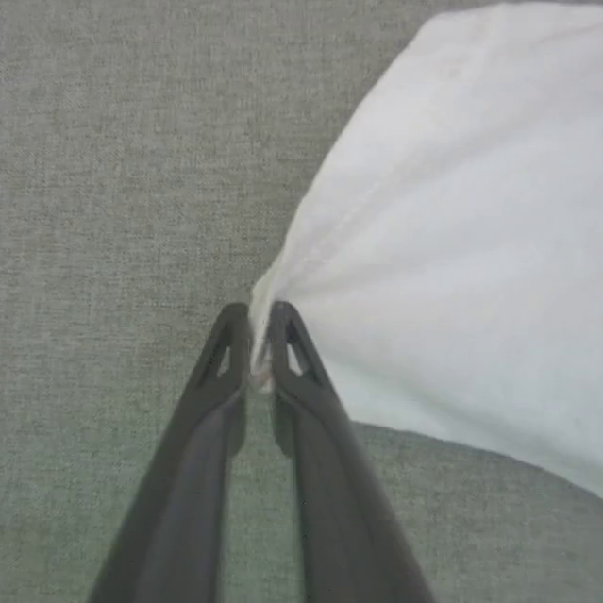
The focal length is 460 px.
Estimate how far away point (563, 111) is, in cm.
12.6
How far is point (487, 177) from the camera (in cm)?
12.4
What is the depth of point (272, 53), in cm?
14.1
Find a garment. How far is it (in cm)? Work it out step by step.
Position in the image: (494, 276)
Edge pixels: (548, 5), (548, 469)
Size in the image = 469 - 5 = 464 px
Actual size ≈ 13.1 cm
Depth = focal length * actual size / size in the image = 460 * 13.1 / 464 = 13.0 cm
